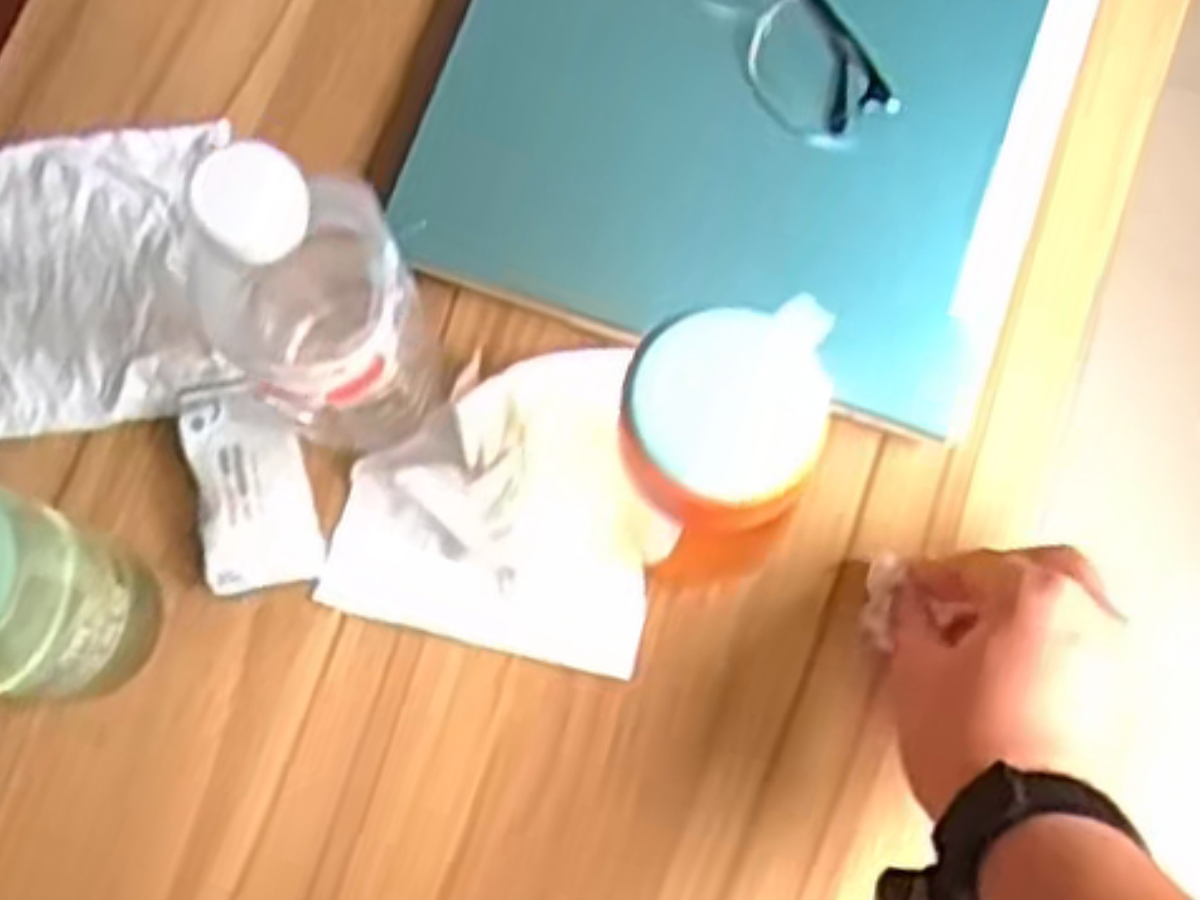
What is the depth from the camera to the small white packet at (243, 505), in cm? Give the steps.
Edges: (231, 389), (270, 589)
True size across the line of sight ≈ 8.2 cm
Apparent size = √((270 - 231)² + (589 - 389)²) = 204 px
Focal length ≈ 1610 px
Depth = focal length · true size / apparent size = 1610 · 8.2 / 204 = 64.7 cm
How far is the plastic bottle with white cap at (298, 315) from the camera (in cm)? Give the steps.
Edges: (235, 141), (376, 451)
True size across the line of sight ≈ 11.9 cm
Apparent size = √((376 - 235)² + (451 - 141)²) = 341 px
Depth = focal length · true size / apparent size = 1610 · 11.9 / 341 = 56.2 cm
